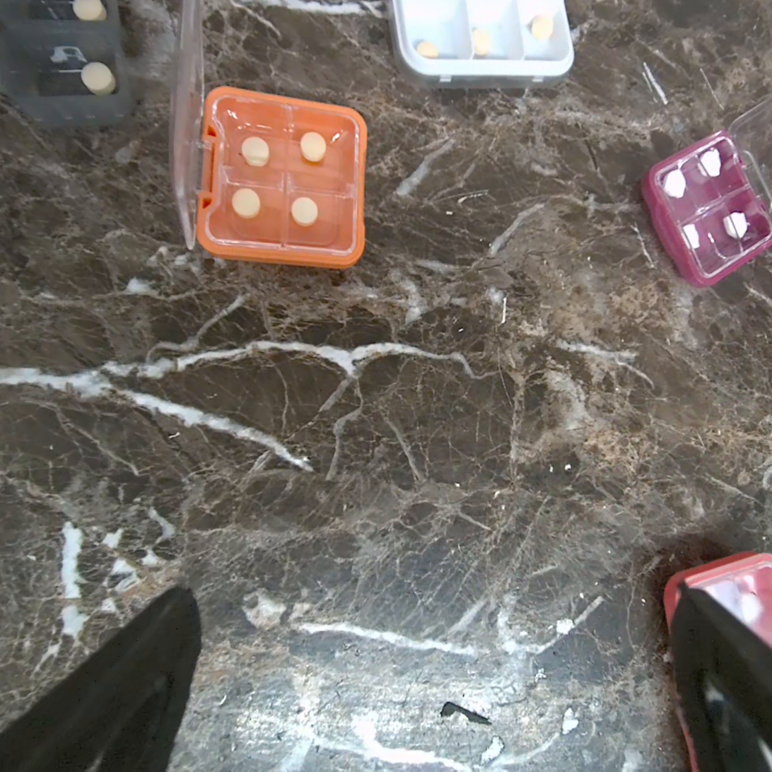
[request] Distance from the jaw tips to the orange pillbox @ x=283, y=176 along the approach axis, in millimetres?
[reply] The orange pillbox @ x=283, y=176 lies ahead of the gripper tips, along the gripper axis, by 156 millimetres.
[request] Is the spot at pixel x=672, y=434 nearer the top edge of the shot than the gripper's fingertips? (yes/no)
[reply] Yes.
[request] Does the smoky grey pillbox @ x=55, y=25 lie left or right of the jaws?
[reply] Relative to the gripper, the smoky grey pillbox @ x=55, y=25 is on the left.
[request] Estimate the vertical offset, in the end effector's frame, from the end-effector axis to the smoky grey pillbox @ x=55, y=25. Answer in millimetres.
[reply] The TCP, moving up or down in the gripper's own frame to center on the smoky grey pillbox @ x=55, y=25, needs to go 109 millimetres up.
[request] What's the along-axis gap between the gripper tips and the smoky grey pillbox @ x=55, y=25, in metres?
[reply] The forward distance from the fingertips along the gripper's pointing direction to the smoky grey pillbox @ x=55, y=25 is 0.153 metres.
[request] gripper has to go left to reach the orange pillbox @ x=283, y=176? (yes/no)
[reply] yes
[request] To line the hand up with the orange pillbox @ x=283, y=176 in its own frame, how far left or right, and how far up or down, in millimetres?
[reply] To center the orange pillbox @ x=283, y=176 on the tool axis, the gripper moves 65 millimetres left and 57 millimetres up.
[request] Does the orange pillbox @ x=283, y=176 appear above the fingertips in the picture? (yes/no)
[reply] Yes.
